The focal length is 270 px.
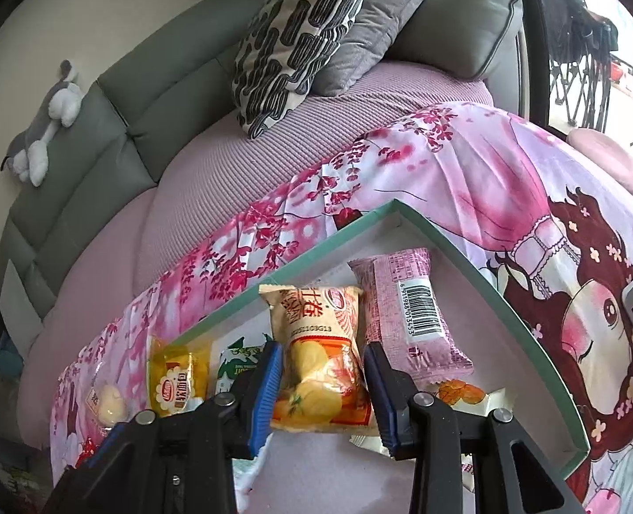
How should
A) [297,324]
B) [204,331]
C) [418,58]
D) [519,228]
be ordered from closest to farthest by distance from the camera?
1. [297,324]
2. [519,228]
3. [204,331]
4. [418,58]

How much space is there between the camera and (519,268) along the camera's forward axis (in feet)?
0.527

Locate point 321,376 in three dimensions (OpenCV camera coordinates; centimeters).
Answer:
(0.2, 4.6, 9.6)

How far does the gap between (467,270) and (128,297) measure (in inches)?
22.77

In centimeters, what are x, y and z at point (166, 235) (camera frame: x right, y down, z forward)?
(-26.6, -4.2, 43.0)

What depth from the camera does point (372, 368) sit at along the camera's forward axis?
9.3cm

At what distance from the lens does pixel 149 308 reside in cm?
33.0

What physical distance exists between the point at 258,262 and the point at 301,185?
112 mm

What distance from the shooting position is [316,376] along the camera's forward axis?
0.096 metres

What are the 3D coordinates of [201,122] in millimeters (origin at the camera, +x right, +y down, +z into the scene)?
(-364, -436, 733)

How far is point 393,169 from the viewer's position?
277 mm

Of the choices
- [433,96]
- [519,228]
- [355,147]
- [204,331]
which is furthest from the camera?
[433,96]

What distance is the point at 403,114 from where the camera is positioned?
1.233 feet

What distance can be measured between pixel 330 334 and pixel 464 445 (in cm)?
7.0

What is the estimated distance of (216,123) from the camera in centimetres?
71.0

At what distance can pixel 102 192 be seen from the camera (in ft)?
2.425

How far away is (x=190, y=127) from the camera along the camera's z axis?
2.408ft

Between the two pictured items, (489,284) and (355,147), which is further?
(355,147)

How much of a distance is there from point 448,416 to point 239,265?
0.845 feet

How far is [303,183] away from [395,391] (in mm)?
286

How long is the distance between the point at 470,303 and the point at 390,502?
0.468ft

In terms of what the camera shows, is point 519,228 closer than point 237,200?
Yes

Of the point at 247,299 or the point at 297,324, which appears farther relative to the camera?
the point at 247,299
